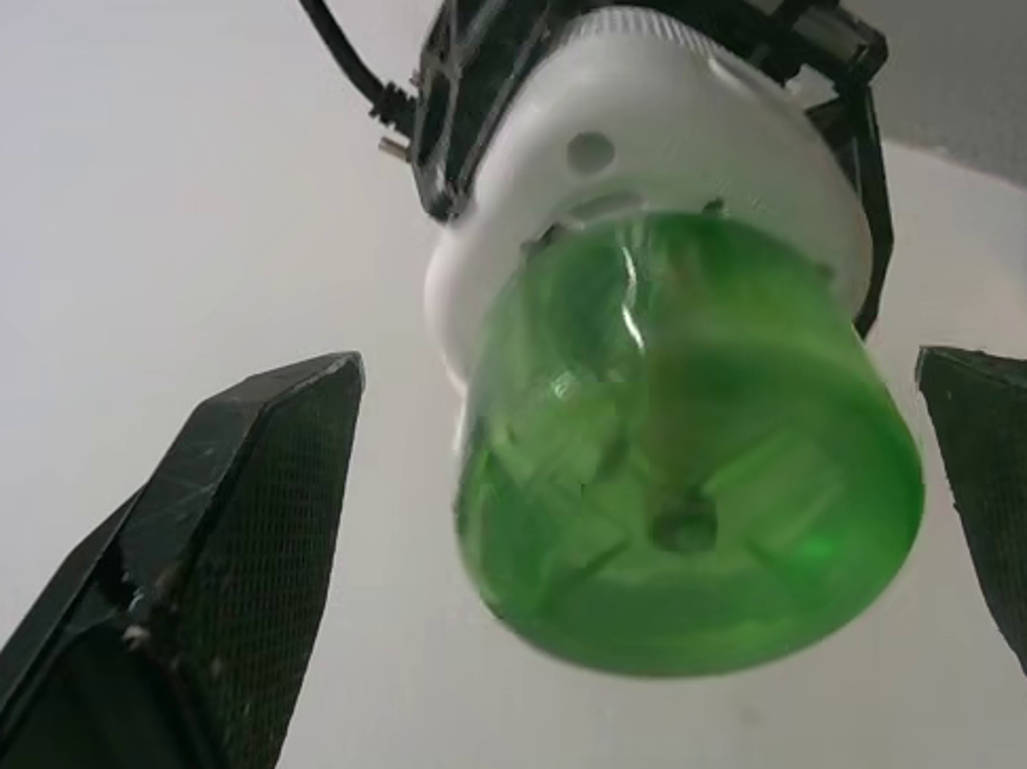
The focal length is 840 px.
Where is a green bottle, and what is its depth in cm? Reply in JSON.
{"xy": [692, 489], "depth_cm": 9.1}
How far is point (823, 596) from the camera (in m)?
0.10
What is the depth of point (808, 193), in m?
0.12
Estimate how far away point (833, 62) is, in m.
0.15
